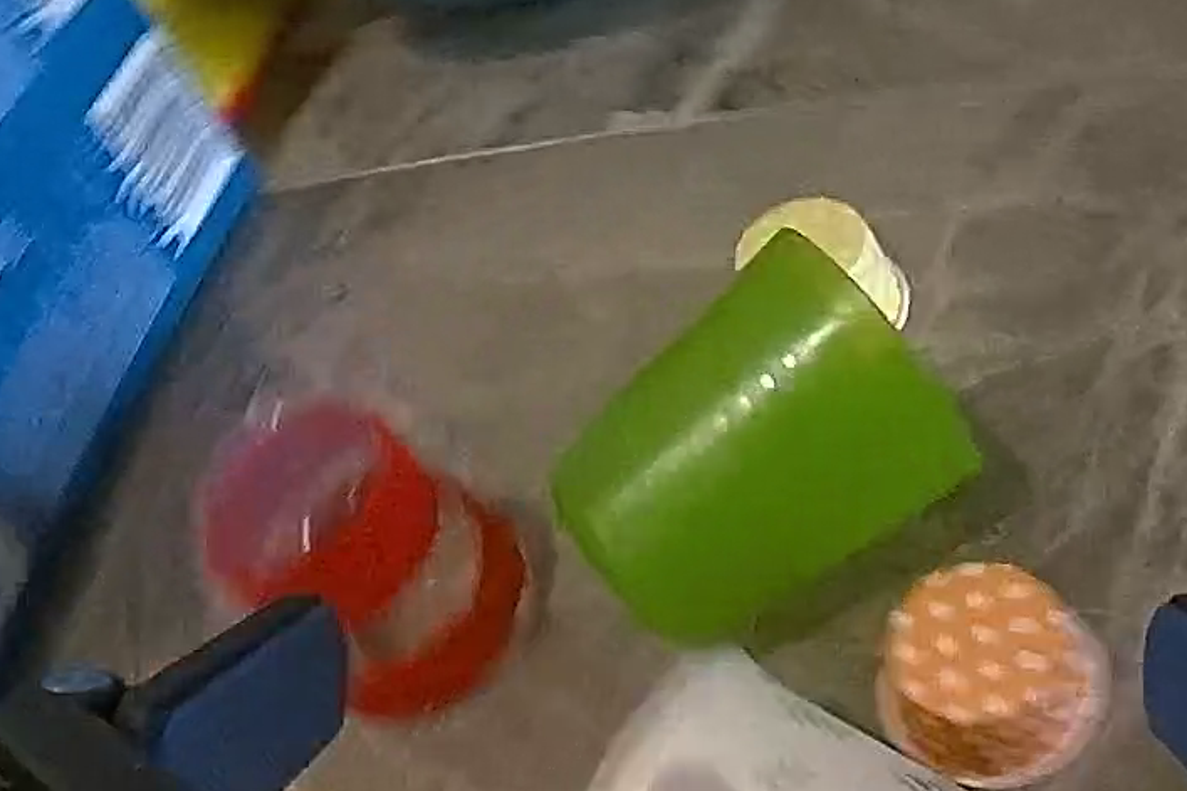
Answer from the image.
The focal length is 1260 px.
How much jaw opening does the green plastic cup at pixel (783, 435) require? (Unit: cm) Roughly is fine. 8 centimetres
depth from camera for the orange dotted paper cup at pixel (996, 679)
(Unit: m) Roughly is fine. 0.24 metres
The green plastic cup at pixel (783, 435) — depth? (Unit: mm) 264 millimetres
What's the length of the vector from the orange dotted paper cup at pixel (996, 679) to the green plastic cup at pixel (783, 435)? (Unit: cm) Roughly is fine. 7 centimetres
